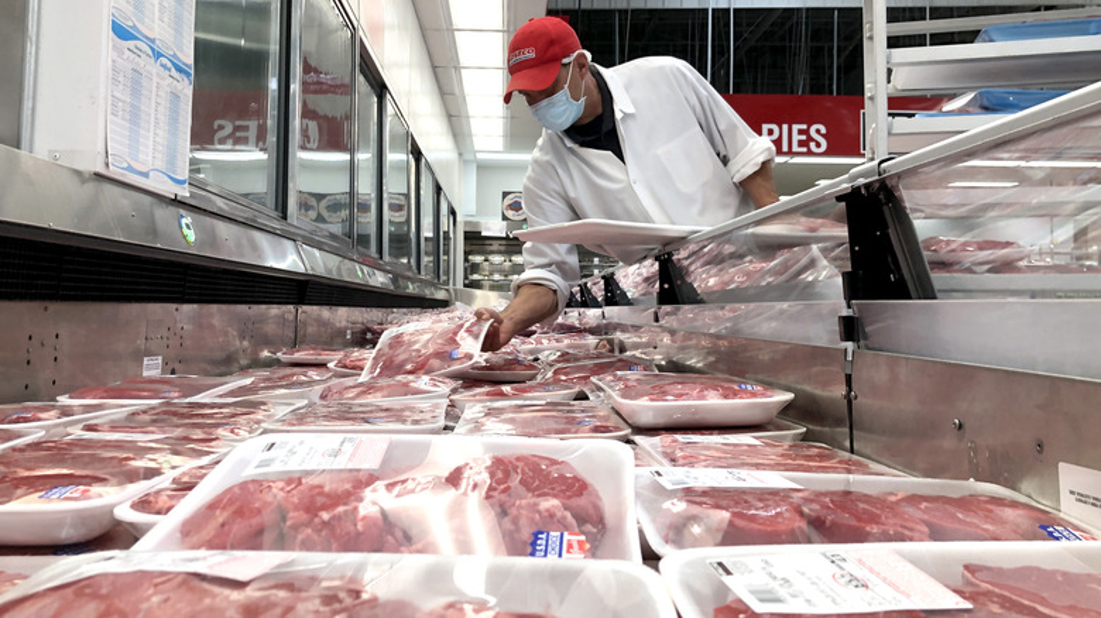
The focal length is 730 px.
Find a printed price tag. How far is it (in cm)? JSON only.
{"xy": [833, 583], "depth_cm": 40.7}
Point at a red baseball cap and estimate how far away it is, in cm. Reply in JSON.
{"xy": [538, 54], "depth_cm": 161.7}
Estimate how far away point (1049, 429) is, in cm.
53.5
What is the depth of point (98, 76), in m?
0.858
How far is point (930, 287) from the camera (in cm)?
69.5
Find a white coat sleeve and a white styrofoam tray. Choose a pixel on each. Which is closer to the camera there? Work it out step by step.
White coat sleeve: at (548, 254), depth ≈ 181.3 cm
White styrofoam tray: at (435, 463), depth ≈ 61.6 cm
Compare the depths: 61.6 < 181.3
Closer: white styrofoam tray
